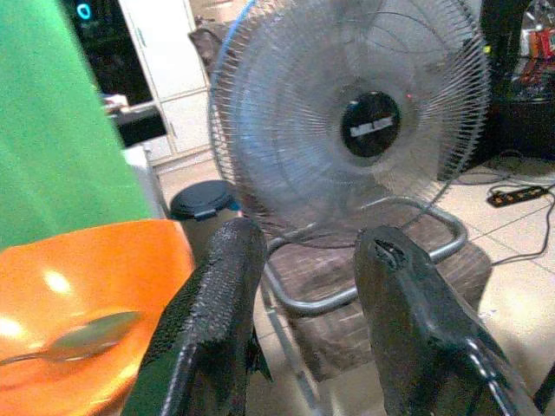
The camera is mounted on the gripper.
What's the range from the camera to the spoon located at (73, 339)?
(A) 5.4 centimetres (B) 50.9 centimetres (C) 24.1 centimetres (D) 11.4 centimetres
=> C
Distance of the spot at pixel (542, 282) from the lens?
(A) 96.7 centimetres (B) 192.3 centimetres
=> A
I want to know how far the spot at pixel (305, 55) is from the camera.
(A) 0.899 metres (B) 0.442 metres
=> B
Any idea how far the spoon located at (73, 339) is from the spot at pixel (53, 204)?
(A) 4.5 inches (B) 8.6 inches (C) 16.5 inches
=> A
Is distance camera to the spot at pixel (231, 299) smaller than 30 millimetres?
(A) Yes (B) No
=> B
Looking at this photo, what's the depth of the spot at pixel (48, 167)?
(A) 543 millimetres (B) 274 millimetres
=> B
